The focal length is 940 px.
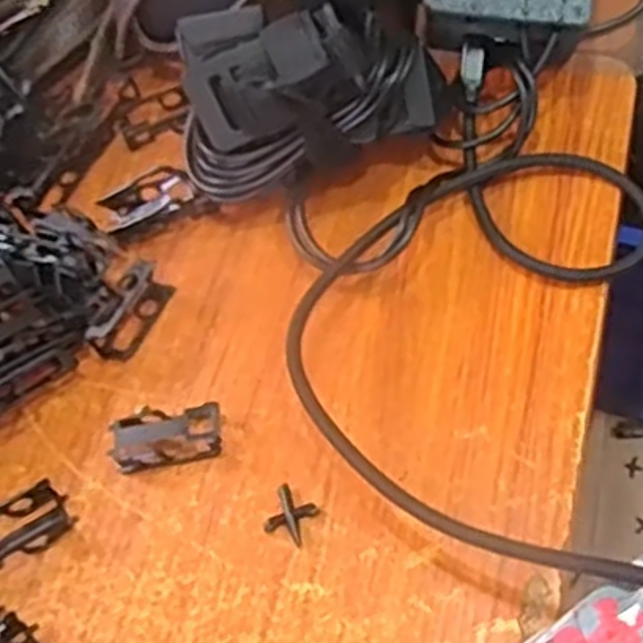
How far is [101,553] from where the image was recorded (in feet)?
1.163

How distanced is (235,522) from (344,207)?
0.145 m

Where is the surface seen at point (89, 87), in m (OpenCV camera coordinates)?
(-0.105, -0.109, 0.465)

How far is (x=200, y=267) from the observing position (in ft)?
1.365

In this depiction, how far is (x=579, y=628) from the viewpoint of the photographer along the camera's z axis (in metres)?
0.254

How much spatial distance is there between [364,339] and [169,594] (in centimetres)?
11.7

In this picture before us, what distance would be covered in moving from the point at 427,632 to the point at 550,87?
0.831 feet

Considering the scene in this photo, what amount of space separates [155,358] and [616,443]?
677 mm

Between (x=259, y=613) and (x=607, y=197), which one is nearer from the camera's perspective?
(x=259, y=613)

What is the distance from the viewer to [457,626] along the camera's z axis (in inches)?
12.16

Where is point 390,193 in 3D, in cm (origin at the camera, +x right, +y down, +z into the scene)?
(3.1, -5.6, 41.4)

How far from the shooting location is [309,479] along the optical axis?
35.0 centimetres

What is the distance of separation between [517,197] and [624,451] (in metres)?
0.619

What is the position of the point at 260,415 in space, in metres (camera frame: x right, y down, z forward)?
(-0.022, 0.036, 0.370)

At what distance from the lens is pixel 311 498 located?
34.5 cm

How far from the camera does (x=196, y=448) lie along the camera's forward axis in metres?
0.363

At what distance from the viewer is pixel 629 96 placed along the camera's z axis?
416 mm

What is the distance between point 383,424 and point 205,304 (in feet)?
0.319

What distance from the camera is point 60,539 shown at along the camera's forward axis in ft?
1.184
